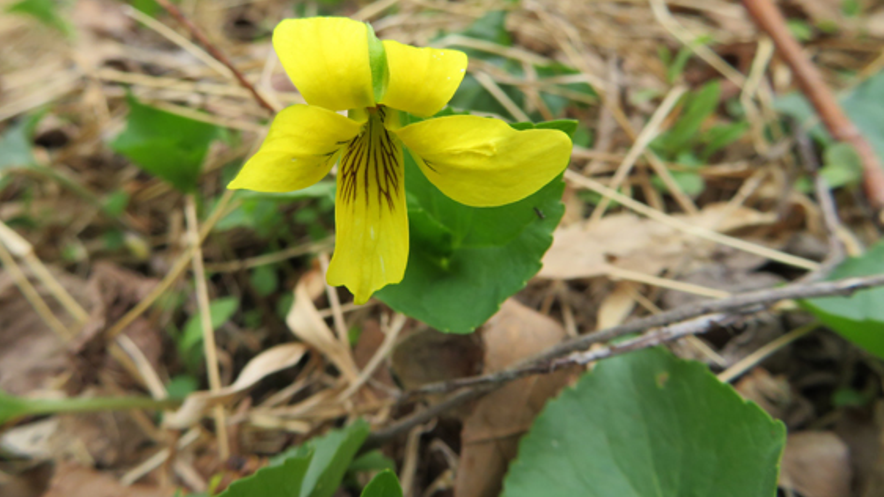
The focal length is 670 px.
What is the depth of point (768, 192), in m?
0.070
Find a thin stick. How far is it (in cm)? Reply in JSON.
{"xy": [205, 320], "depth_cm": 6.4}
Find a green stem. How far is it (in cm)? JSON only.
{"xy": [95, 404], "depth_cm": 5.7}
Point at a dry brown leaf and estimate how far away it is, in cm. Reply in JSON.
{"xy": [637, 242], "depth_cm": 6.3}
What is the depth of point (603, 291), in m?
0.062
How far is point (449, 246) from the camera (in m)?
0.048
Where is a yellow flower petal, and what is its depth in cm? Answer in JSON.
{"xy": [370, 213], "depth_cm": 4.3}
